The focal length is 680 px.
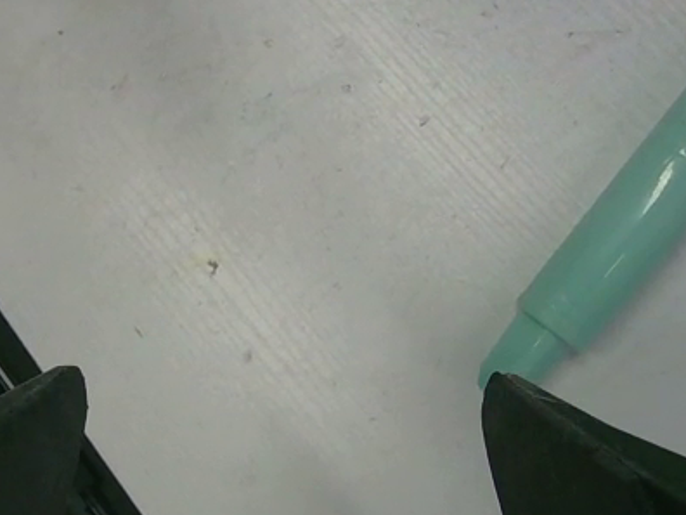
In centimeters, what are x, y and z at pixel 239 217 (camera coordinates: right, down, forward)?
(-4.8, -1.8, 31.8)

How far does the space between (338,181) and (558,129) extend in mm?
95

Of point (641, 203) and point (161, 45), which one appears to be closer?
point (641, 203)

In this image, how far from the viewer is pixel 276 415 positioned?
30.9 cm

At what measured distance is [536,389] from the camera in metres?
0.13

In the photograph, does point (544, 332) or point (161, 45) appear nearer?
point (544, 332)

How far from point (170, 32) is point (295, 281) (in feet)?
0.44

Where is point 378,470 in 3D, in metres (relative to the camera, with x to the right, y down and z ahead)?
(0.016, 0.095, 0.299)

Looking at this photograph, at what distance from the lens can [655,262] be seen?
0.847 ft

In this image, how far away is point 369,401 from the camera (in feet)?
0.99

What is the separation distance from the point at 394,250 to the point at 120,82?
159mm

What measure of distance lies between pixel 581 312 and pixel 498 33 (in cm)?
12.4

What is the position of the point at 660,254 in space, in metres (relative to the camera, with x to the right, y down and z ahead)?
(0.116, -0.001, 0.257)

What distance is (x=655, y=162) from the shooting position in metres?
0.26

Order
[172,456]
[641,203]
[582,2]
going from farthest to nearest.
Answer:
[172,456] > [582,2] > [641,203]

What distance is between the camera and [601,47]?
11.44 inches

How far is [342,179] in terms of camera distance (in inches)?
12.17

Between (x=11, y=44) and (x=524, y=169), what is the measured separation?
26.3 cm

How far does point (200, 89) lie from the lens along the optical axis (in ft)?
1.07

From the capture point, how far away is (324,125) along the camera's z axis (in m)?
0.31

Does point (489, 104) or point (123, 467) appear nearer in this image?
point (489, 104)

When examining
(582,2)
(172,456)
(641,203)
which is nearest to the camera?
(641,203)

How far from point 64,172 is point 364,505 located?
218 mm
